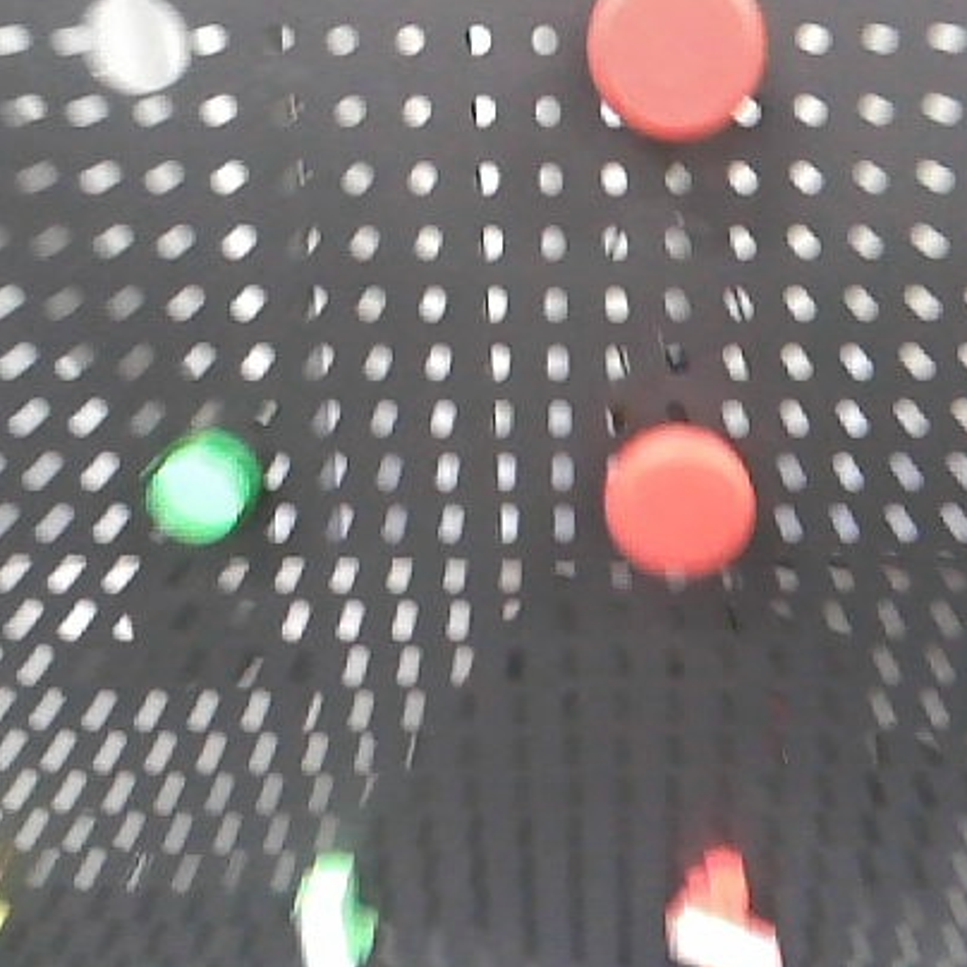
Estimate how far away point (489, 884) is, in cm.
39.1
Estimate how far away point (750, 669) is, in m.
0.35
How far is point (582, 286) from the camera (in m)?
0.30
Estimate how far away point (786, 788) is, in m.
0.37
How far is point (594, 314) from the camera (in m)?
0.31
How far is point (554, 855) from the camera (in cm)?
38.6
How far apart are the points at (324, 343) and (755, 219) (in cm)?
11.6
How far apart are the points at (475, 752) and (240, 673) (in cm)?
7.5
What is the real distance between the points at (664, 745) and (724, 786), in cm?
2.5
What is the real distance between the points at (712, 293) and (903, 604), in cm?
10.8
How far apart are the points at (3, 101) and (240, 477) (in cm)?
10.5
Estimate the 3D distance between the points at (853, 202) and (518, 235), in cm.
8.4
